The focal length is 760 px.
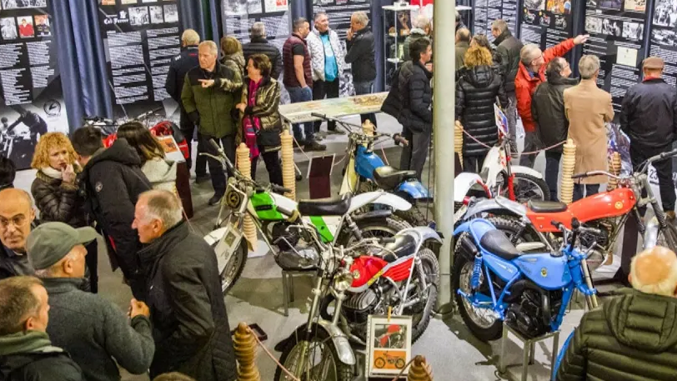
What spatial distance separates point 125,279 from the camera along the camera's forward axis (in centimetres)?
505

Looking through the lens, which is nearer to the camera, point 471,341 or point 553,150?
point 471,341

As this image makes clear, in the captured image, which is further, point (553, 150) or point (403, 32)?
point (403, 32)

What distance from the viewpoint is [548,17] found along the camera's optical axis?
27.8ft

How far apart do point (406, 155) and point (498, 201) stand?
7.01 ft

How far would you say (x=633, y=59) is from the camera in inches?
286

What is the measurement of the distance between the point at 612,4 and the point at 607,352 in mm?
5706

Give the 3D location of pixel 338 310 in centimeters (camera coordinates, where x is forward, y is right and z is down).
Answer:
(401, 0, 63)

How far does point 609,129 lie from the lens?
23.5ft

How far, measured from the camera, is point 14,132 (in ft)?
27.0

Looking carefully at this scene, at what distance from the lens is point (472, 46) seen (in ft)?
21.1

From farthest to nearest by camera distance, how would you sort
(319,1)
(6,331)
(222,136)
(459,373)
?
(319,1), (222,136), (459,373), (6,331)

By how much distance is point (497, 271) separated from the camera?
433cm

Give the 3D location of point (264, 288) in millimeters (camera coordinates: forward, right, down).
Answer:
(5824, -549, 742)

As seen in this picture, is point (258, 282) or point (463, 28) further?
point (463, 28)

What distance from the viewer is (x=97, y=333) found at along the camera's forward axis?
2972 millimetres

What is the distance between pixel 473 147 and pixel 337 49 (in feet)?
10.4

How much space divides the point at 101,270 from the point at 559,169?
13.2ft

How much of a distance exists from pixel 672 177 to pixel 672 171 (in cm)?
16

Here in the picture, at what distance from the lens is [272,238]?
556 centimetres

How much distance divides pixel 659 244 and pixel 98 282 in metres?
4.27

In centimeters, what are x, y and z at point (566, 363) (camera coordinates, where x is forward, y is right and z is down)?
(272, 83, 63)

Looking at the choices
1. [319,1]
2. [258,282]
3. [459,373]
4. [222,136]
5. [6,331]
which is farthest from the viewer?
[319,1]
